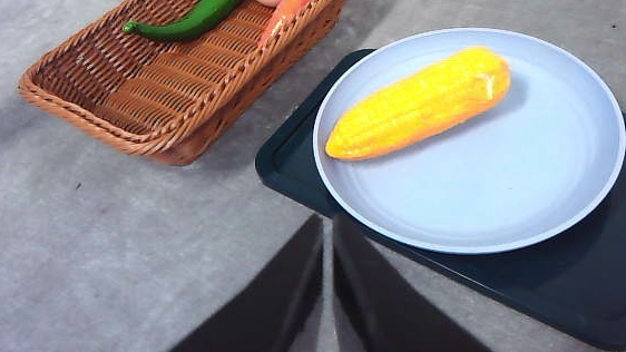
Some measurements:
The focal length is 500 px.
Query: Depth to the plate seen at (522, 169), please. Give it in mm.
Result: 328
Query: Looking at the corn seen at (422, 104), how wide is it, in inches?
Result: 1.7
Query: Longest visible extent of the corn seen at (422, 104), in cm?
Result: 13.5
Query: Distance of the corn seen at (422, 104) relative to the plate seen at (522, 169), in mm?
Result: 77
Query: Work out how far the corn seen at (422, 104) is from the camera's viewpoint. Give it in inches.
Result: 13.1
